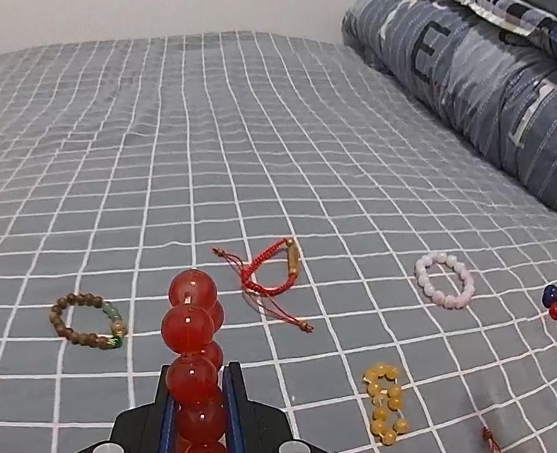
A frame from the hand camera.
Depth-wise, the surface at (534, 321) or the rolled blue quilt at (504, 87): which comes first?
The surface at (534, 321) is nearer the lens.
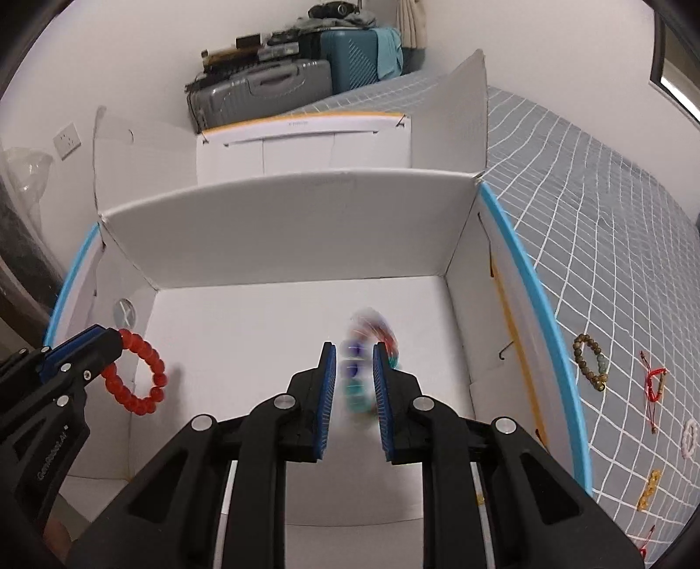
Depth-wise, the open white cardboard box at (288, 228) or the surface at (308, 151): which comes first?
The open white cardboard box at (288, 228) is nearer the lens.
